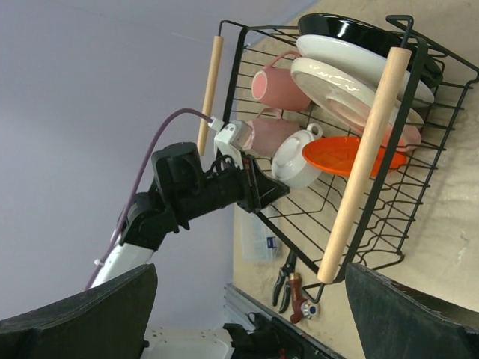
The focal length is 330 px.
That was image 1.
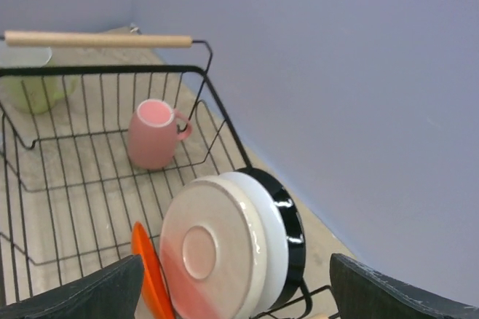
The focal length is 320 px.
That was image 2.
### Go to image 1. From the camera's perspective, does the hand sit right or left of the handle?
left

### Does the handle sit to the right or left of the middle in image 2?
left

